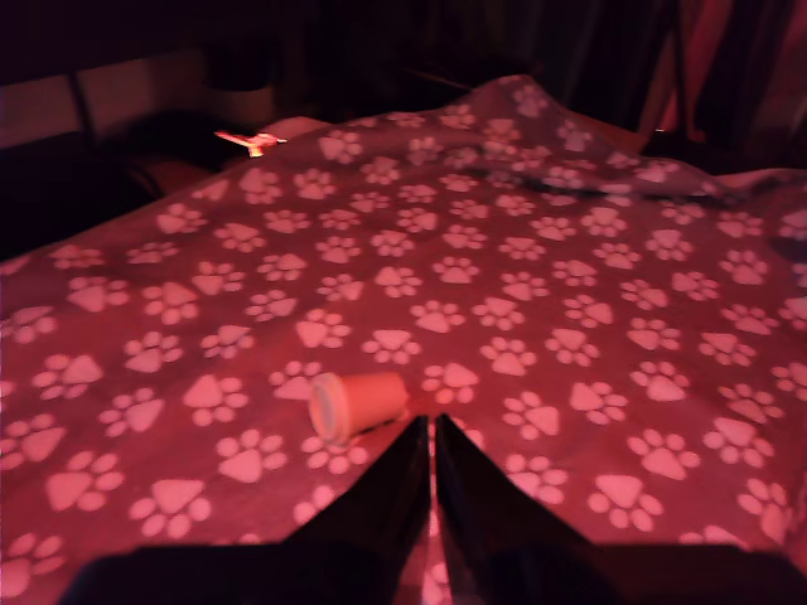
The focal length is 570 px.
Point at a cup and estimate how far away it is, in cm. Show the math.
Pixel: (348, 403)
Opposite edges: (309, 409), (404, 407)
Apparent size = √((404 - 309)² + (409 - 407)²) = 95 px
True size ≈ 4.9 cm
Distance = focal length · true size / apparent size = 570 · 4.9 / 95 = 29.4 cm
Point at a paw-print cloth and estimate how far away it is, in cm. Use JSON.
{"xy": [568, 293], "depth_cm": 39.5}
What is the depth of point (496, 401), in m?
0.319
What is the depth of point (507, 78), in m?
0.542
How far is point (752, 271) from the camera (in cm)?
41.4
